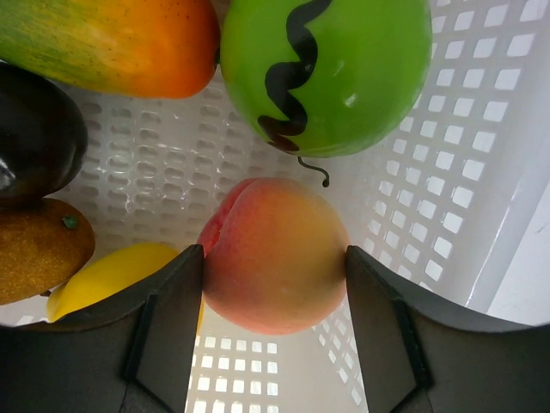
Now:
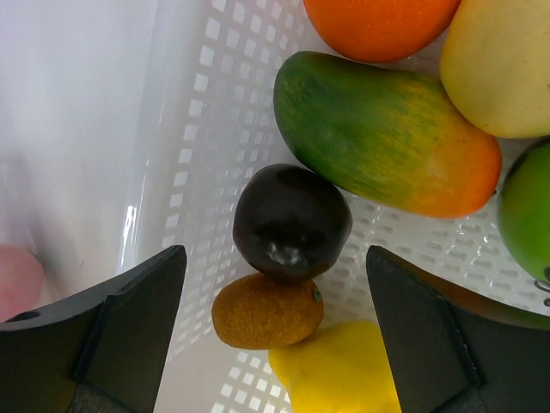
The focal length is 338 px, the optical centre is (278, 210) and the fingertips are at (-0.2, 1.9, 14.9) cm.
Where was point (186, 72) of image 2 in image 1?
out of view
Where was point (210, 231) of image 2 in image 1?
out of view
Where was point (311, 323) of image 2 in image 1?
[61, 253]
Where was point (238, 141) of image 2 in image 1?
out of view
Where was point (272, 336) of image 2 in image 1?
[3, 278]
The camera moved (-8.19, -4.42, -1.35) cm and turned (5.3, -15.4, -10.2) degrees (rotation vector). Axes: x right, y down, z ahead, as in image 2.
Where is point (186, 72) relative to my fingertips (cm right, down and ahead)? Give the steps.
In image 1: out of view, so can't triangulate
Estimated depth ≈ 13.1 cm
Right of the camera = (x − centre x) × depth ÷ focal length = (186 − 278) × 13.1 ÷ 338 = -3.6 cm
Down from the camera = (y − centre y) × depth ÷ focal length = (72 − 210) × 13.1 ÷ 338 = -5.3 cm
Offset = (right, down, depth) − fingertips = (-3.6, -5.3, 13.1) − (-0.2, 1.9, 14.9) = (-3.4, -7.2, -1.8) cm
Between the fingers? no
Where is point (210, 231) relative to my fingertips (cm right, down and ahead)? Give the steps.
In image 1: out of view, so can't triangulate
Estimated depth ≈ 19.2 cm
Right of the camera = (x − centre x) × depth ÷ focal length = (210 − 278) × 19.2 ÷ 338 = -3.9 cm
Down from the camera = (y − centre y) × depth ÷ focal length = (231 − 210) × 19.2 ÷ 338 = 1.2 cm
Offset = (right, down, depth) − fingertips = (-3.9, 1.2, 19.2) − (-0.2, 1.9, 14.9) = (-3.7, -0.7, 4.3) cm
Between the fingers? no
